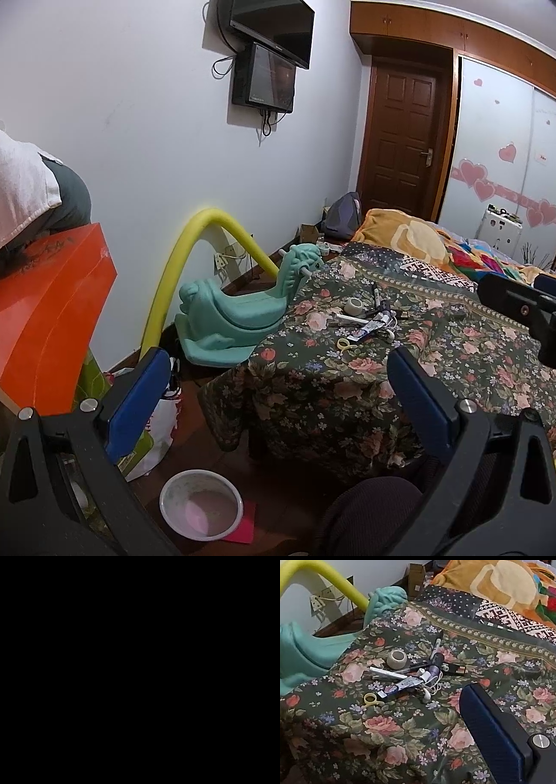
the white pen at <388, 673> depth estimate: 49.0 centimeters.
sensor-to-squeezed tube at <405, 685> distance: 47.4 centimeters.
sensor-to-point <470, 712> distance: 11.6 centimeters.
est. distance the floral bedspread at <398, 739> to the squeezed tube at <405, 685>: 11.2 centimeters.
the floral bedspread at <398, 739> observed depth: 39.6 centimeters.
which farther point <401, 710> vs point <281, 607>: Point <281, 607>.
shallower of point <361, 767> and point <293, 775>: Point <361, 767>.
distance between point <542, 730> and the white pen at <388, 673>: 33.8 centimeters.
